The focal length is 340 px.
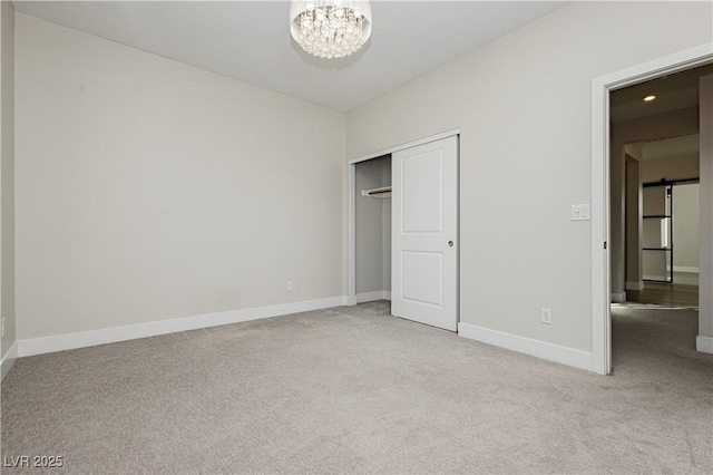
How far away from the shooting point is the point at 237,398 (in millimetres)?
2025

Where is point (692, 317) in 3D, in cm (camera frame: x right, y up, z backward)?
(409, -97, -408)

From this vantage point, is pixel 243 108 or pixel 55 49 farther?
pixel 243 108

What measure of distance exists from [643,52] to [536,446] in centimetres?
254

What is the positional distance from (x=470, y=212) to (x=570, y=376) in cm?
158

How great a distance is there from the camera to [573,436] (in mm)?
1620

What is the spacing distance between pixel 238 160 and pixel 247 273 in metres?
1.34

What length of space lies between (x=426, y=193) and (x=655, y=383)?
2438mm

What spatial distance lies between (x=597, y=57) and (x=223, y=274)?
3934 millimetres

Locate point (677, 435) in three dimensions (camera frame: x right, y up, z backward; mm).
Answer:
(1560, -960, -1626)

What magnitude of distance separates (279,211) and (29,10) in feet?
8.94

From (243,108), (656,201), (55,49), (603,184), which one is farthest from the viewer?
(656,201)

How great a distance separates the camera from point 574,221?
255 centimetres

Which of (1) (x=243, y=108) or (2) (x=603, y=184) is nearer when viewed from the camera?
(2) (x=603, y=184)

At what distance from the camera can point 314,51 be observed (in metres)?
2.22

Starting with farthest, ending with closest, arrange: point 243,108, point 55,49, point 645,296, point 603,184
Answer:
1. point 645,296
2. point 243,108
3. point 55,49
4. point 603,184

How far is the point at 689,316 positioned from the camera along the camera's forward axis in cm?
415

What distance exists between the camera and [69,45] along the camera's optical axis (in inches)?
115

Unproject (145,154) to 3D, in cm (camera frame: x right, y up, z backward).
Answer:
(-208, 82, -330)

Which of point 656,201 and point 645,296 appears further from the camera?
point 656,201

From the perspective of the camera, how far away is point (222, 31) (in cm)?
297

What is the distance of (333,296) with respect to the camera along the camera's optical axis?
4.80 meters

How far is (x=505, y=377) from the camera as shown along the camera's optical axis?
2.32 m
